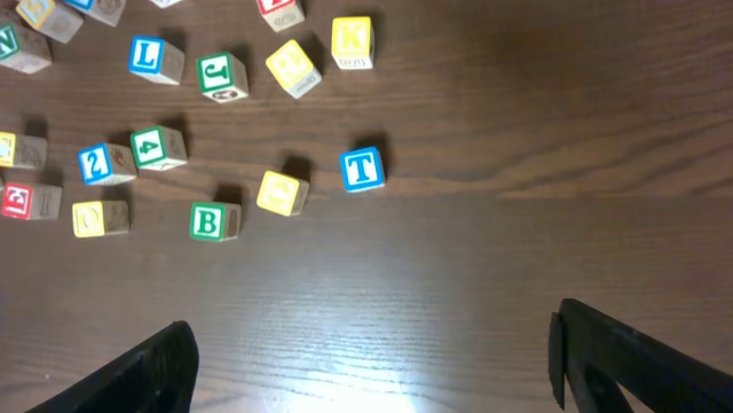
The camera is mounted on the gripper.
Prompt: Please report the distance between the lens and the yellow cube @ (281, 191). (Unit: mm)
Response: 299 mm

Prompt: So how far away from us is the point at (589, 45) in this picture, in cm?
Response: 29.3 cm

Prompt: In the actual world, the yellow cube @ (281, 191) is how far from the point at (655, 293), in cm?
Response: 30.6 cm

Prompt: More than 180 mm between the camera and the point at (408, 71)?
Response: yes

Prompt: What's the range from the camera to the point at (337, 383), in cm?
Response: 32.5 cm

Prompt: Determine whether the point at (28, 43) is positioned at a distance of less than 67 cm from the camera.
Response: yes

